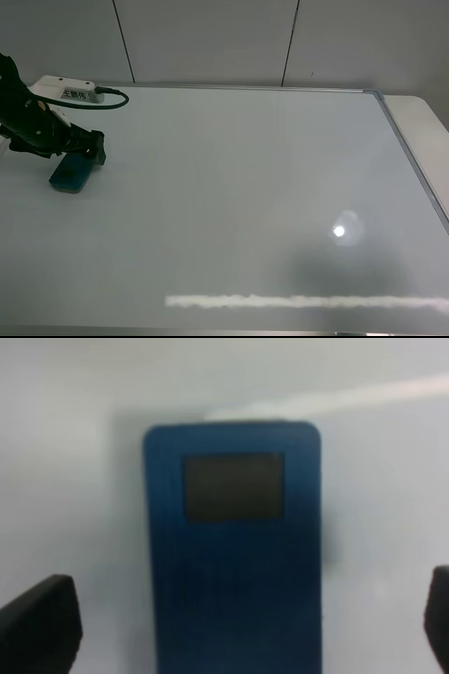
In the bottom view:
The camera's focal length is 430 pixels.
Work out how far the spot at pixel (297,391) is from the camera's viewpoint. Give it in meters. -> The camera is 0.153 m from the spot at pixel (297,391).
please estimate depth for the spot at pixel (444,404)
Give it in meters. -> It's 0.156 m away.
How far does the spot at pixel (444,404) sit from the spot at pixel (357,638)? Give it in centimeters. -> approx 9.1 cm
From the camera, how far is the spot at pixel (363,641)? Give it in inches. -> Its depth is about 6.3 in.
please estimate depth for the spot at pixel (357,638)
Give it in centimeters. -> 16.1 cm or so.
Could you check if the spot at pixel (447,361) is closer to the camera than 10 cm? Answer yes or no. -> no
